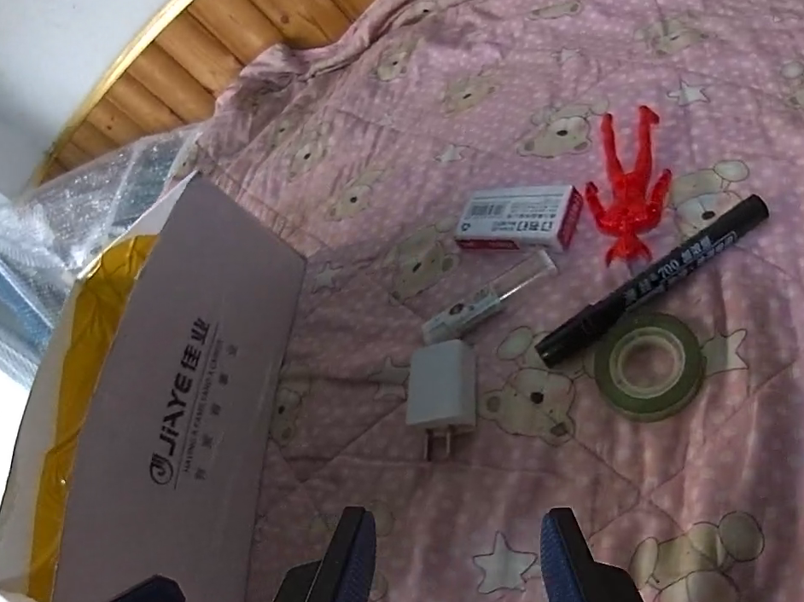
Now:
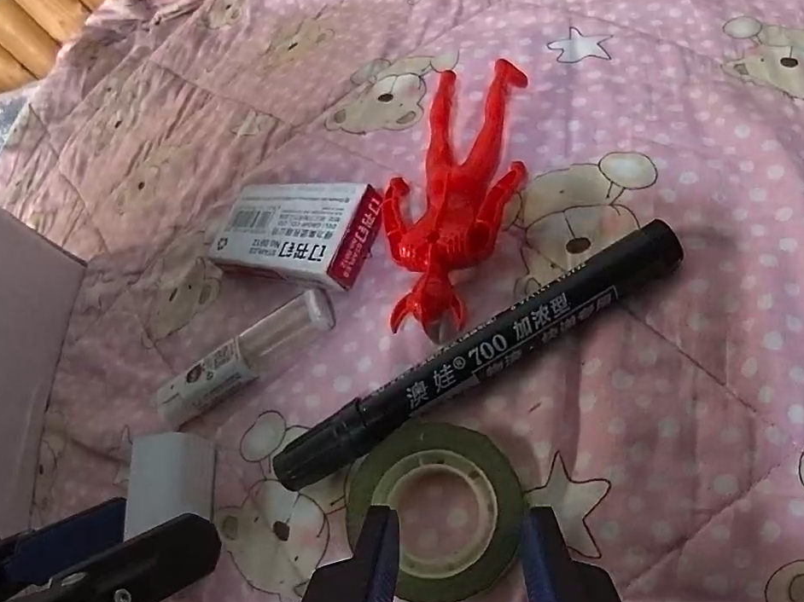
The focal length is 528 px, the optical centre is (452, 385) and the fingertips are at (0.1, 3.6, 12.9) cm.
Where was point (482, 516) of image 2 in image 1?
[675, 362]
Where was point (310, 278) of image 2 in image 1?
[540, 243]
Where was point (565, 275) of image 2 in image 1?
[706, 227]
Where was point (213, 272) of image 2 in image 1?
[453, 249]
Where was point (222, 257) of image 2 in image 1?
[467, 235]
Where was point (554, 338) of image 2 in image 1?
[703, 262]
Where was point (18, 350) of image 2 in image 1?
[261, 315]
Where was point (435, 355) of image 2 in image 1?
[636, 275]
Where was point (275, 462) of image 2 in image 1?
[536, 348]
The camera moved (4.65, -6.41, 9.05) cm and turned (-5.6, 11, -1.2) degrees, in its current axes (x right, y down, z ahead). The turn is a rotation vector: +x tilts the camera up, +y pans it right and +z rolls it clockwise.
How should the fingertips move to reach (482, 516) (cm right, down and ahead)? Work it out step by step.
In image 1: (675, 362)
Lens distortion: small
With the camera's turn undone = (675, 362) rotated by (5.6, -11, 1.2) degrees = (565, 316)
Shift in y = 316 - 516 = -200 px
Pixels from centre = 316 - 385 = -69 px
Depth = (focal length * move down - pixels from centre * move ahead) / shift = (528 * (-6.41) - (-69) * 9.05) / (-200) = (-3384.48 - (-624.45)) / (-200) = -2760.03 / (-200) = 13.8 cm
Right of the camera = (x - centre x) * depth / focal length = (482 - 452) * 13.8 / 528 = 0.8 cm
Down from the camera = (y - centre y) * depth / focal length = (516 - 385) * 13.8 / 528 = 3.4 cm
Offset = (right, down, depth) - fingertips = (0.8, 3.4, 13.8) - (0.1, 3.6, 12.9) = (0.7, -0.2, 0.9) cm
Would the fingertips close on that exact spot? maybe
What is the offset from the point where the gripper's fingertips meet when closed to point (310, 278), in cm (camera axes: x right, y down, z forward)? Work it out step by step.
In image 1: (540, 243)
Lens distortion: too large to triangulate
Depth by eye ≈ 17.5 cm
Right of the camera ≈ -4.9 cm
Down from the camera ≈ -3.7 cm
Offset = (right, down, depth) - fingertips = (-4.9, -3.7, 17.5) - (0.1, 3.6, 12.9) = (-5.0, -7.3, 4.6) cm
Would the fingertips close on that exact spot? no
